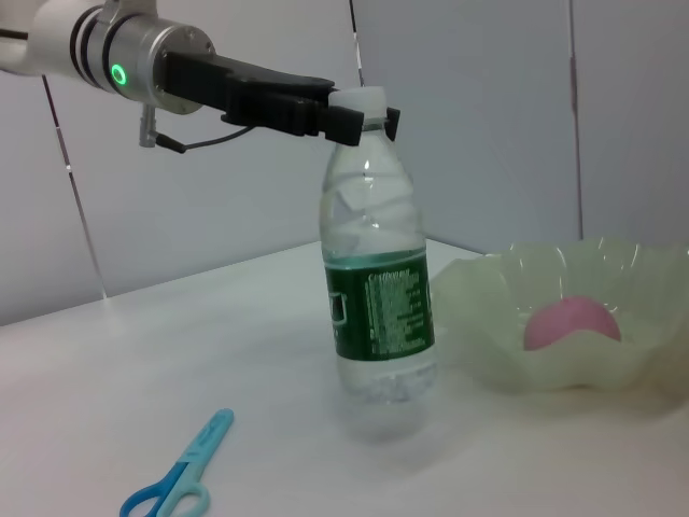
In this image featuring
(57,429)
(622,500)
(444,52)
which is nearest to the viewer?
(622,500)

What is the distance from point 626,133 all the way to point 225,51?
499 millimetres

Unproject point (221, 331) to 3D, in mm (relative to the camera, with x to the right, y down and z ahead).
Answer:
(-129, 71, 645)

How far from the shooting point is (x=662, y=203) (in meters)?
0.529

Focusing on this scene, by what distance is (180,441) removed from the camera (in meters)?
0.456

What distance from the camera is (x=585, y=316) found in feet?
1.469

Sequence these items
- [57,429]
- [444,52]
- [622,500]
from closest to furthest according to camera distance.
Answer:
1. [622,500]
2. [57,429]
3. [444,52]

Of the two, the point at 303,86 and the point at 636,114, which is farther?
the point at 636,114

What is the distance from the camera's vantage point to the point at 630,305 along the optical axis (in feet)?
1.744

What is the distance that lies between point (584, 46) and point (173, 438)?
1.492 feet

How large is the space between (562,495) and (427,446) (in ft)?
0.290

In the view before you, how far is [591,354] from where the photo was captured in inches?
15.86

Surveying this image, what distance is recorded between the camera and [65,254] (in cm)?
78.4

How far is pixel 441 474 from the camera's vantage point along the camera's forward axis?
1.244 feet

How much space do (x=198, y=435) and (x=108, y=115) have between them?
0.473m

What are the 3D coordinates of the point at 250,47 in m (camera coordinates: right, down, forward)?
(-0.129, -0.270, 0.834)

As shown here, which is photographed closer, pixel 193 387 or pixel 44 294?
pixel 193 387

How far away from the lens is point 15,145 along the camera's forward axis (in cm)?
73.6

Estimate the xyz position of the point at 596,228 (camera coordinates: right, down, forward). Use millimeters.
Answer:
(223, -28, 598)

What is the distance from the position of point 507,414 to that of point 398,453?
3.14 inches

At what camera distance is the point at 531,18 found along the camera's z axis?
60.3 centimetres

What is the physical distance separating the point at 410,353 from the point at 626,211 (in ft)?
0.940
